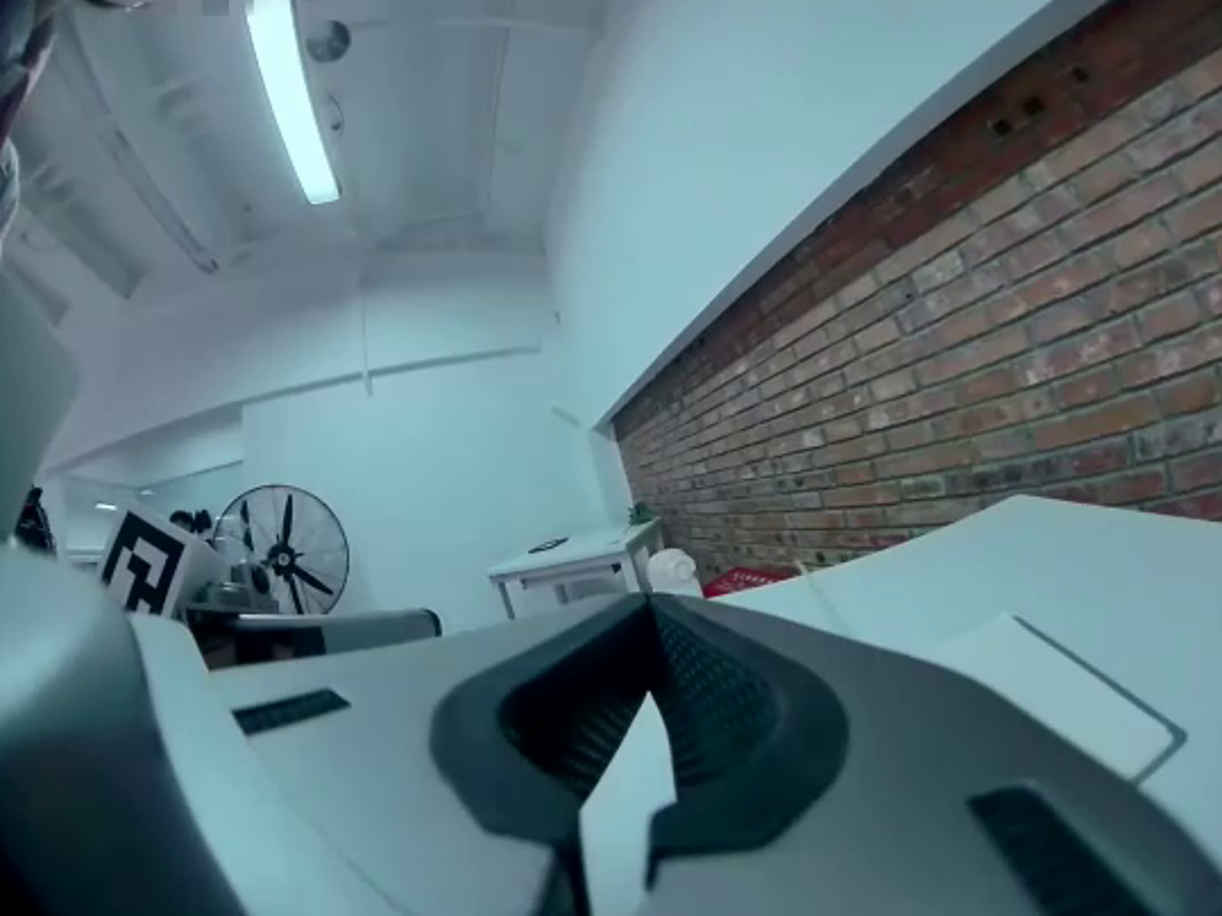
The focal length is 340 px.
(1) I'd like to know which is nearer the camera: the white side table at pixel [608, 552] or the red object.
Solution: The red object.
